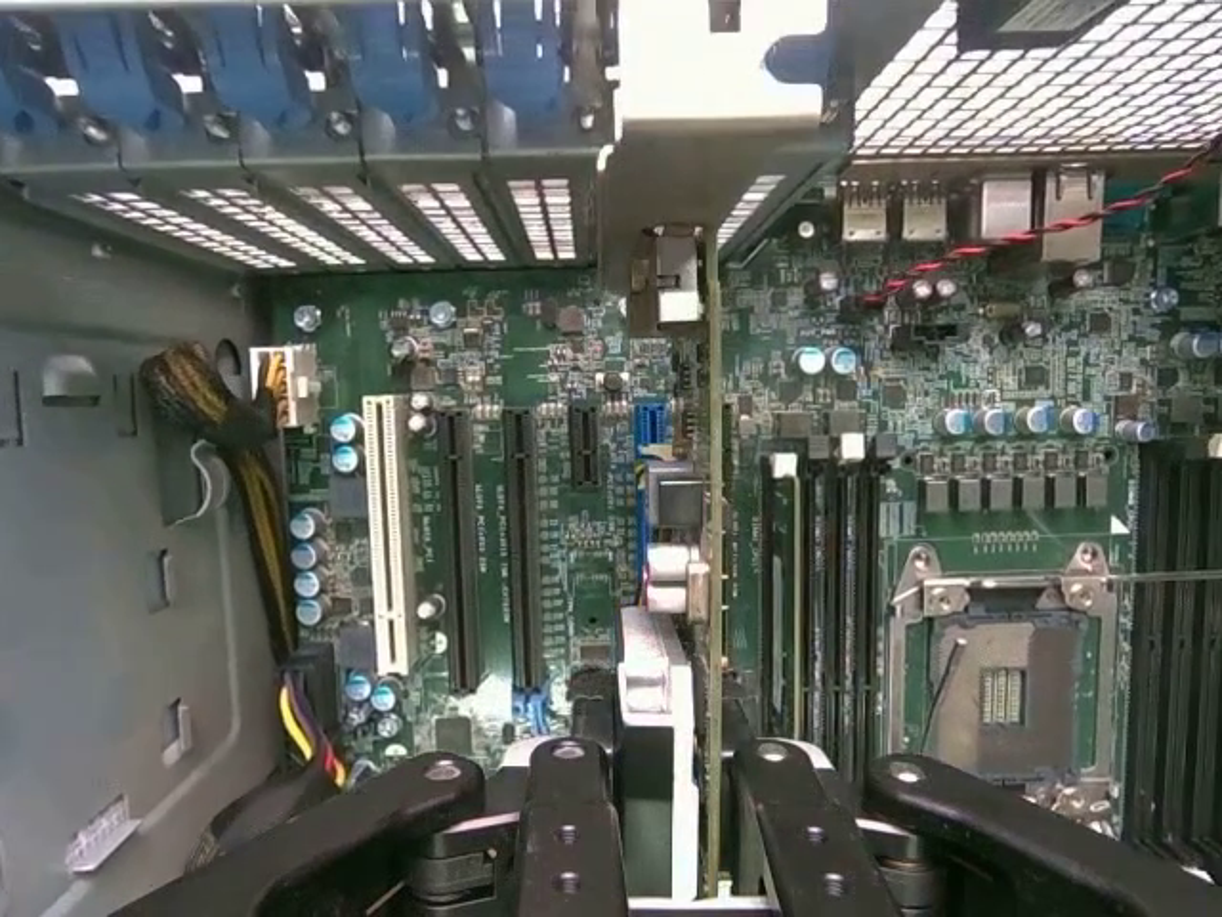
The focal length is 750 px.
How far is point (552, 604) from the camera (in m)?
0.242
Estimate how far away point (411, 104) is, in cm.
11.7
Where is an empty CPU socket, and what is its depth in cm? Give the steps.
Pixel: (1003, 679)
Edges: (902, 664), (1110, 664)
Apparent span = 1110 - 902 = 208 px
True span ≈ 7.0 cm
Distance from the camera = focal length × true span / apparent span = 750 × 7.0 / 208 = 25.2 cm
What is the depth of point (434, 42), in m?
0.114
